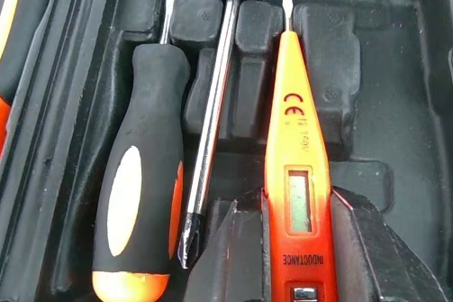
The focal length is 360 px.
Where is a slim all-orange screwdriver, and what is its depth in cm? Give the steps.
Position in the image: (294, 217)
Opposite edges: (266, 192), (330, 191)
Size in the image = sqrt((330 - 266)**2 + (192 - 191)**2) = 64 px
True size ~ 1.6 cm
Depth = focal length * true size / size in the image = 360 * 1.6 / 64 = 9.0 cm
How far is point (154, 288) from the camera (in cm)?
10.1
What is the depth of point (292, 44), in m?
0.114
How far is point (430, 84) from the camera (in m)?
0.133
